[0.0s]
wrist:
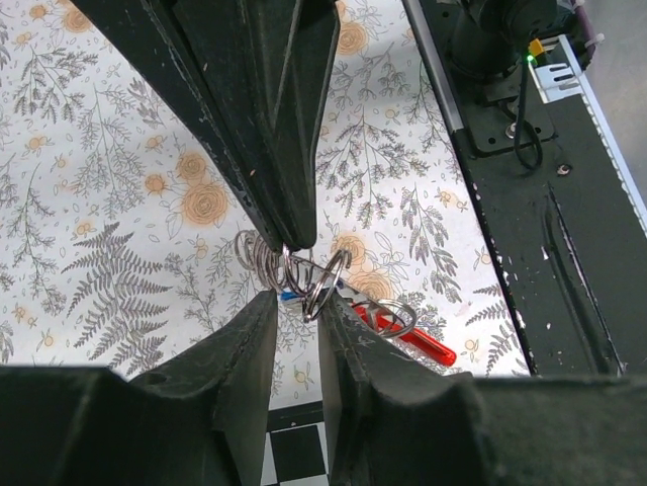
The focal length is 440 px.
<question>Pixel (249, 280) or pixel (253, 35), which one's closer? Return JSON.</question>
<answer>{"estimate": "pixel (253, 35)"}</answer>
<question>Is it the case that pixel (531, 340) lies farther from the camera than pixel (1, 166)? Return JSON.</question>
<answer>{"estimate": false}</answer>
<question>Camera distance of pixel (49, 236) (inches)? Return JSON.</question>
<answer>{"estimate_in": 16.0}</answer>
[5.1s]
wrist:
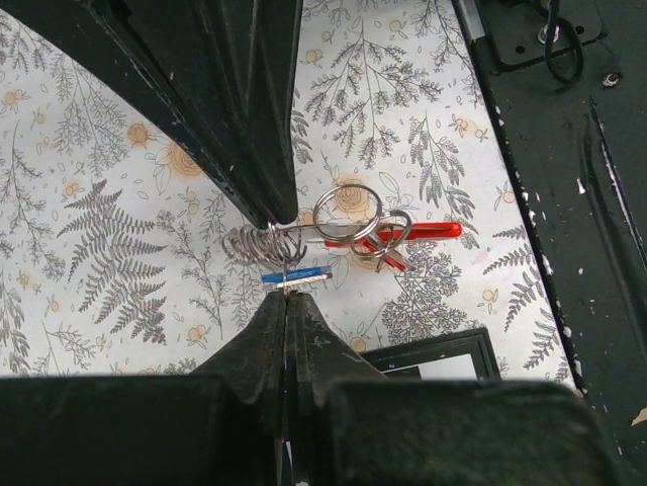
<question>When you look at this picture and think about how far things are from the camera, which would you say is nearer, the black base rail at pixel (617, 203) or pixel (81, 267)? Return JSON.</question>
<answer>{"estimate": "black base rail at pixel (617, 203)"}</answer>
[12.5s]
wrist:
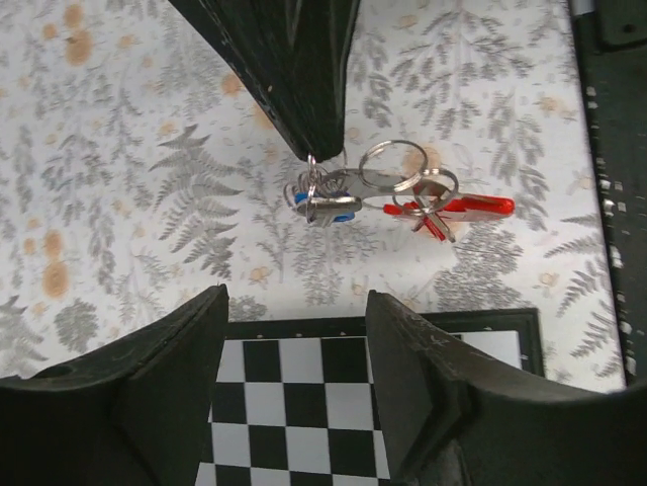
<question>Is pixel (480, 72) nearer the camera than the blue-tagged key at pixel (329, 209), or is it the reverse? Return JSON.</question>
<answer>{"estimate": "blue-tagged key at pixel (329, 209)"}</answer>
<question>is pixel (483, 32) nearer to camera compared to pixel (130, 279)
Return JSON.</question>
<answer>{"estimate": true}</answer>
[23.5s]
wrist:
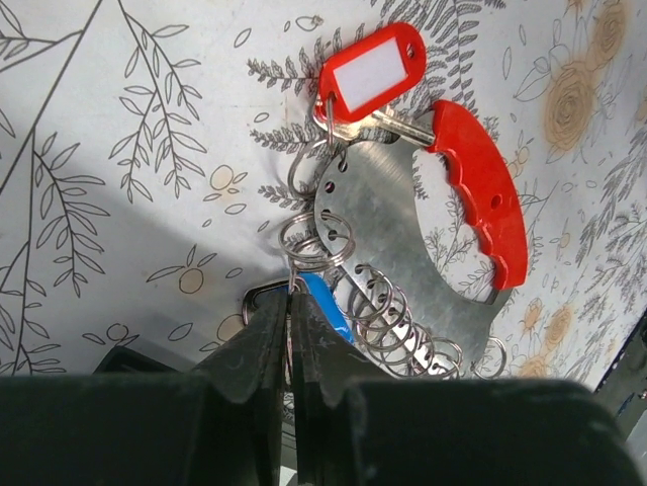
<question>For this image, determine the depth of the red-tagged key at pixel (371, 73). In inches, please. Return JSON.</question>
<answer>{"estimate_in": 5.6}</answer>
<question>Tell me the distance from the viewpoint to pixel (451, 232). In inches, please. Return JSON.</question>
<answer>{"estimate_in": 7.9}</answer>
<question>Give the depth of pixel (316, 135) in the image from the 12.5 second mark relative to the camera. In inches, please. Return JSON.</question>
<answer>{"estimate_in": 5.4}</answer>
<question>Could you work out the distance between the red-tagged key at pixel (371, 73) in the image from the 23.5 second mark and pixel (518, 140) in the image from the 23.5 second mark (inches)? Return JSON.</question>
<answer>{"estimate_in": 3.9}</answer>
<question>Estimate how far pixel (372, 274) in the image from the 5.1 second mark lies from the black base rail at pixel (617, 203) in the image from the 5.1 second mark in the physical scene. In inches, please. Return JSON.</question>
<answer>{"estimate_in": 6.9}</answer>
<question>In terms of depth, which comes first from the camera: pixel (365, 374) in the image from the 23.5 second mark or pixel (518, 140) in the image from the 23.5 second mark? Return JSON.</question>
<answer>{"estimate": "pixel (365, 374) in the image from the 23.5 second mark"}</answer>
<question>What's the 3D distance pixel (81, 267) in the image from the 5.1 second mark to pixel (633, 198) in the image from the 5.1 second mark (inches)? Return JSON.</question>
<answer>{"estimate_in": 17.3}</answer>
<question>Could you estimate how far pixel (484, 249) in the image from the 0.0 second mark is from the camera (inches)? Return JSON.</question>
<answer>{"estimate_in": 14.8}</answer>
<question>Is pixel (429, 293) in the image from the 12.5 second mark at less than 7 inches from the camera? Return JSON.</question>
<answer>{"estimate": false}</answer>
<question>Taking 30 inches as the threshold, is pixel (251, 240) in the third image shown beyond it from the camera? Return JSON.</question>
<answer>{"estimate": false}</answer>
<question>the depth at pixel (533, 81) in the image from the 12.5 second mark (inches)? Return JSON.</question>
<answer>{"estimate_in": 13.1}</answer>
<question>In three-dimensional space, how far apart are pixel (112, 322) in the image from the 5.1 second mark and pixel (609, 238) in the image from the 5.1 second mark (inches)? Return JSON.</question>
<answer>{"estimate_in": 15.5}</answer>
